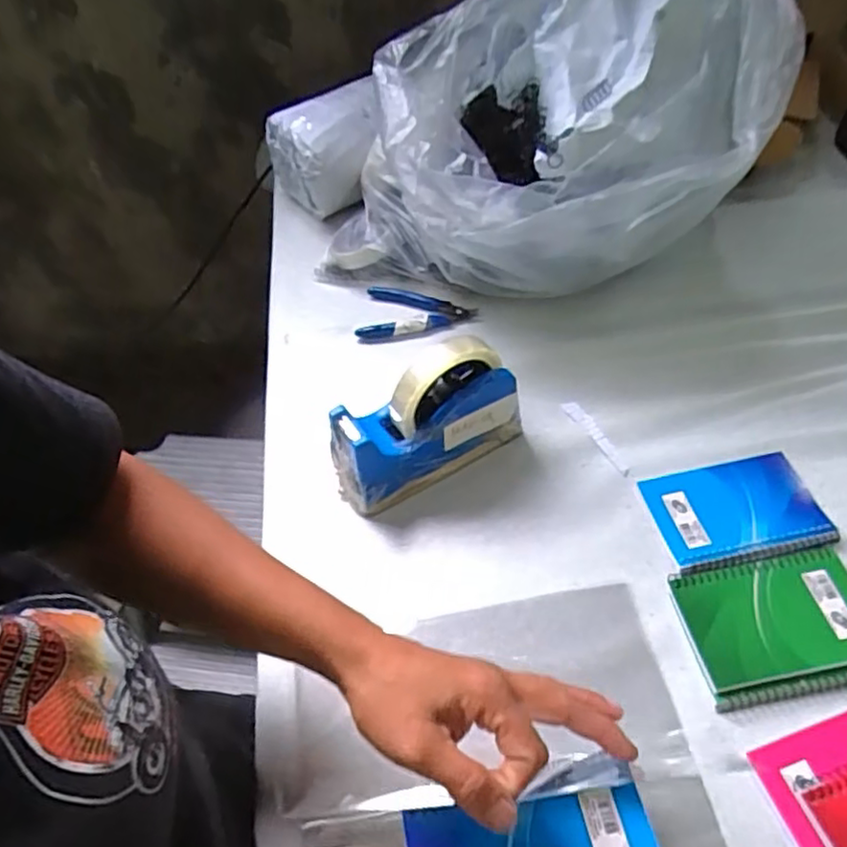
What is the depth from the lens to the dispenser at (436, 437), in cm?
53.4
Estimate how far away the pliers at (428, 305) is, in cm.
68.0
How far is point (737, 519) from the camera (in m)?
0.52
